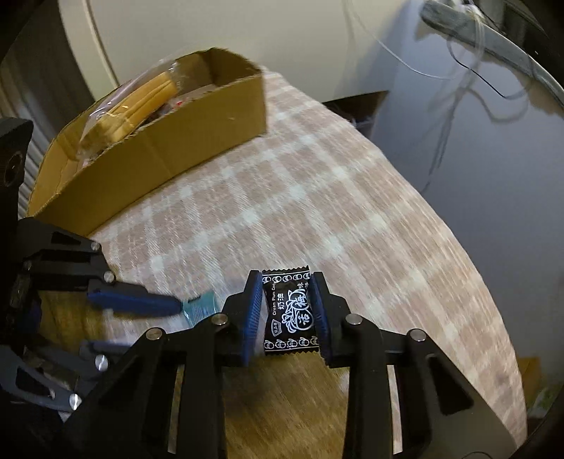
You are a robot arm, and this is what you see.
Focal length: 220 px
### Any idea how far the open brown cardboard box at x=158, y=155 is from pixel x=341, y=161?
roughly 14.5 centimetres

### From the camera, how far is the checked beige cloth at x=317, y=197?
roughly 15.4 centimetres

### If you stretched a string from the checked beige cloth at x=317, y=197 straight to pixel x=326, y=313, how long would it be?
roughly 9.0 centimetres

### Camera-to-pixel x=345, y=214 range?
roughly 14.7 centimetres

